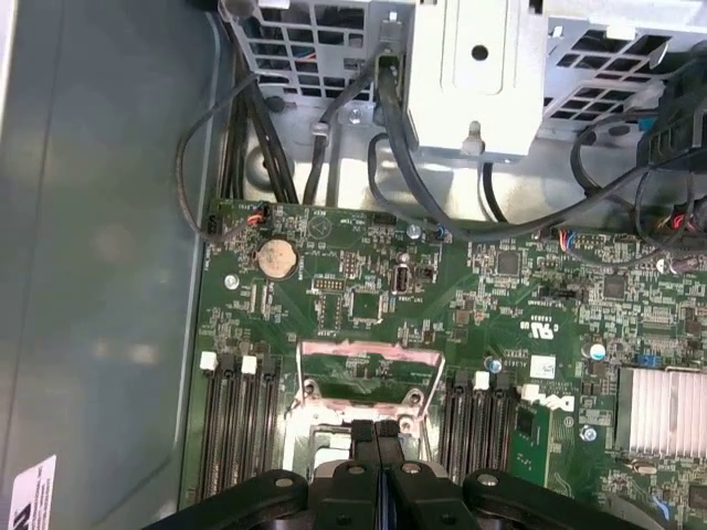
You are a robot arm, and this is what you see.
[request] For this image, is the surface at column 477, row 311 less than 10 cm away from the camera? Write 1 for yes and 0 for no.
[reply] 0
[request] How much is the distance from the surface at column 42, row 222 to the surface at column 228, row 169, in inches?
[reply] 5.7 in
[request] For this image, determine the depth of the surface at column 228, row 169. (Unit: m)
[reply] 0.249 m
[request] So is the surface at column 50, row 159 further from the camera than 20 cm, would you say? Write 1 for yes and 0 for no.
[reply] 0
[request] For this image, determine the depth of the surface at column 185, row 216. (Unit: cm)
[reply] 21.0 cm
